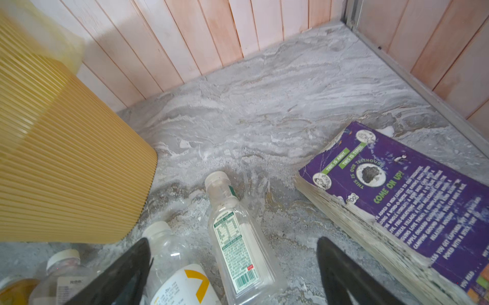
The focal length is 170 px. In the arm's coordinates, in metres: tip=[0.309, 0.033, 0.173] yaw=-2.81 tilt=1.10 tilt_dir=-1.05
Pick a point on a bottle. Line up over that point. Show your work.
Bottle: at (252, 274)
Where the gripper would land: (266, 258)
Error right in the image ≈ -0.014 m
Error up in the image ≈ -0.013 m
Image right, in the arm's axes = (cos(yaw), sin(yaw)) = (cos(-2.81), sin(-2.81)) = (-0.946, -0.326)
Image up, in the arm's axes = (-sin(yaw), cos(yaw)) = (0.326, -0.946)
Move = error right · image right + error up · image up = -0.014 · (-0.946, -0.326) + (-0.013) · (0.326, -0.946) = (0.009, 0.017) m
New position = tip + move = (0.309, 0.033) + (0.009, 0.017) = (0.318, 0.050) m
Distance to move = √(0.009² + 0.017²) = 0.019 m
Lined up to begin with (within 0.02 m)? 0.019 < 0.02, so yes
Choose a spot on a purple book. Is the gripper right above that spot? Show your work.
Purple book: at (425, 201)
Where the gripper would land: (266, 258)
Error right in the image ≈ 0.168 m
Error up in the image ≈ 0.046 m
Image right, in the arm's axes = (cos(yaw), sin(yaw)) = (cos(-2.81), sin(-2.81)) = (-0.946, -0.326)
Image up, in the arm's axes = (-sin(yaw), cos(yaw)) = (0.326, -0.946)
Move = error right · image right + error up · image up = 0.168 · (-0.946, -0.326) + 0.046 · (0.326, -0.946) = (-0.144, -0.098) m
New position = tip + move = (0.309, 0.033) + (-0.144, -0.098) = (0.165, -0.065) m
Distance to move = √((-0.144)² + (-0.098)²) = 0.174 m
Lined up (within 0.02 m)? 0.174 ≥ 0.02, so no
